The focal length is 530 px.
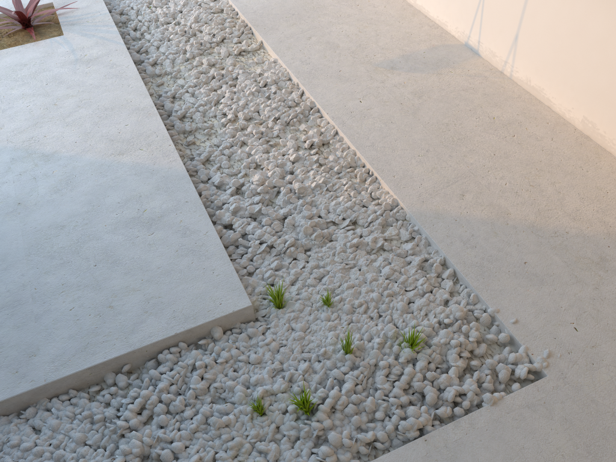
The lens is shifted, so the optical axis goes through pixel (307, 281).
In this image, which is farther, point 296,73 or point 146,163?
point 296,73

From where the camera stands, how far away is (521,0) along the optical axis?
2.76m

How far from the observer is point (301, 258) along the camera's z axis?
7.46 feet

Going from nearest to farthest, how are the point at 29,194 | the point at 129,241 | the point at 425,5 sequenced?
the point at 129,241, the point at 29,194, the point at 425,5

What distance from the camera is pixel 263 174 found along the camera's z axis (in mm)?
2613

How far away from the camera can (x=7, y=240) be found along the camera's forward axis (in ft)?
7.53

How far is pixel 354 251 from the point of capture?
2291mm

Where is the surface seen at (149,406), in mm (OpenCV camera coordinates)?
(-549, 435, 1838)

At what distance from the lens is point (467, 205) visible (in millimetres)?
2400

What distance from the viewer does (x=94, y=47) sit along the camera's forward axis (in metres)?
3.34

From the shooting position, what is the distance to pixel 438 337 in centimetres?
198

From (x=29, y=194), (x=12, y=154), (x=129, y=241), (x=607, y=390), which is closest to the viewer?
(x=607, y=390)

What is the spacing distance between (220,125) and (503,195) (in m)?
1.54

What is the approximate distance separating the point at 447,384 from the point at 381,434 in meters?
0.30

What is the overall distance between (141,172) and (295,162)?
0.76m

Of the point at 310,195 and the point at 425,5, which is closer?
the point at 310,195

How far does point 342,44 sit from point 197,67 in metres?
0.93

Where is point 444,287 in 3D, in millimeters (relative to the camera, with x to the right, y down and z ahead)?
(559, 27, 2169)

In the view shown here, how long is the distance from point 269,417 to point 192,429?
0.26 meters

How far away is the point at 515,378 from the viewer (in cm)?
189

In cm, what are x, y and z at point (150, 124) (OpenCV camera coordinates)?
(-83, -83, 279)

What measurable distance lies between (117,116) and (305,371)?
6.04 ft
